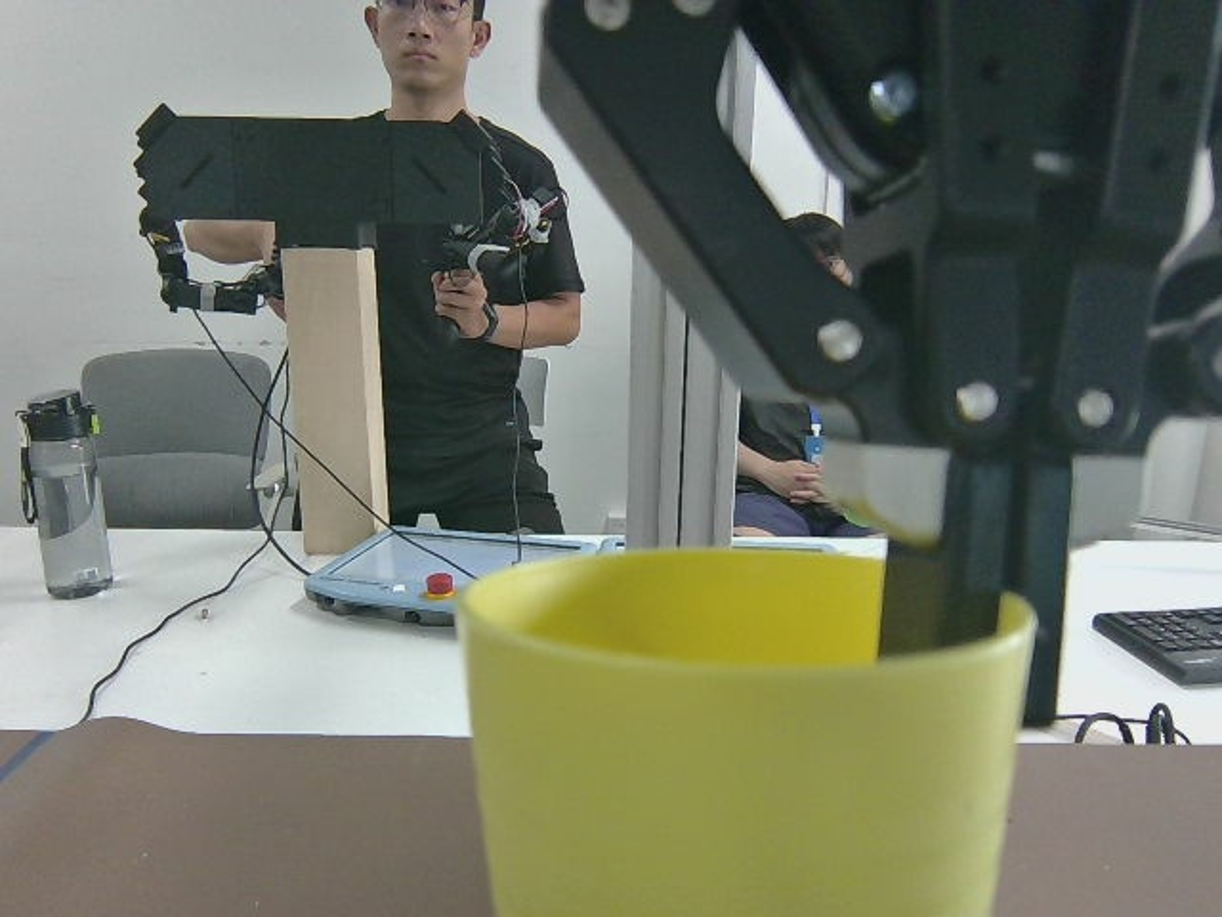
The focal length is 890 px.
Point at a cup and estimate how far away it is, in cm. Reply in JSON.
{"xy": [701, 744], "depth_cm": 10.9}
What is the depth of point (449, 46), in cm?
138.9
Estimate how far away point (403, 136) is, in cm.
106.5
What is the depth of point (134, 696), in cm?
82.0
